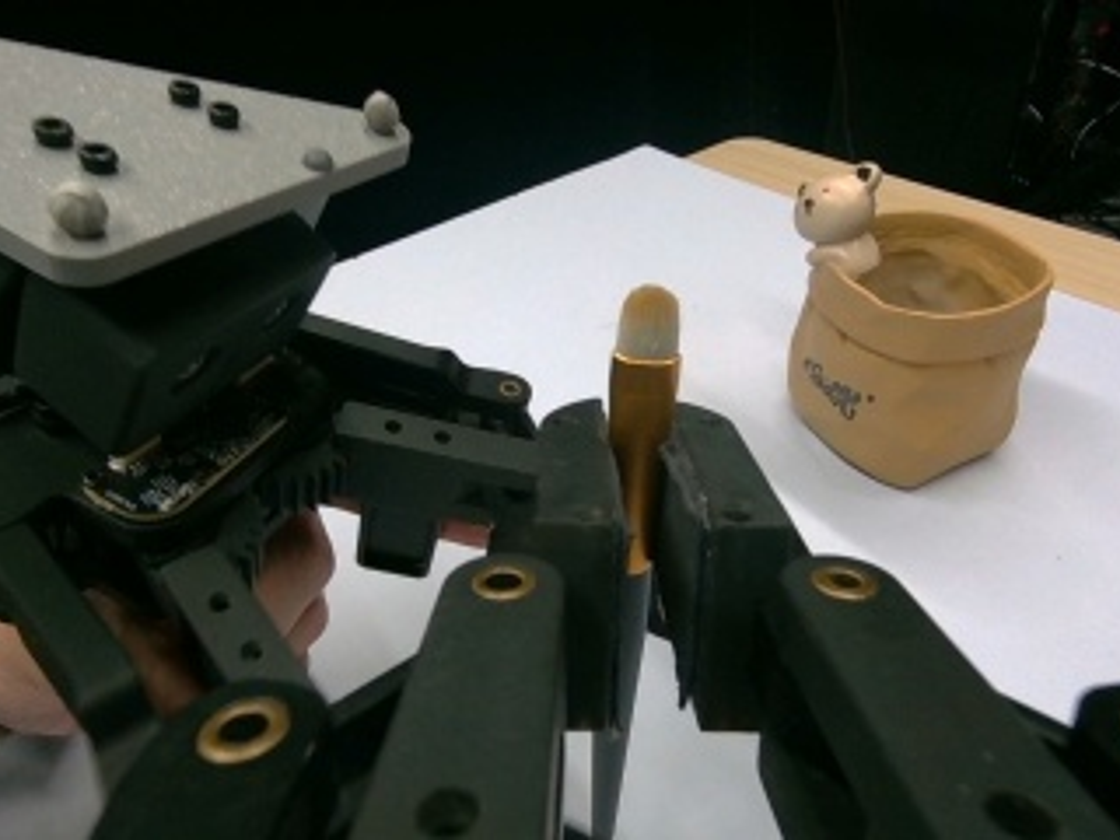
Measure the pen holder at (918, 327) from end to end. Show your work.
Physical span ≈ 9.9 cm
Endpoints: (875, 476), (949, 217)
Apparent span = sqrt((949 - 875)^2 + (476 - 217)^2) = 269 px
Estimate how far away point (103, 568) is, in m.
0.130
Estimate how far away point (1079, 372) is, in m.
0.312
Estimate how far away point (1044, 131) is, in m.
1.465
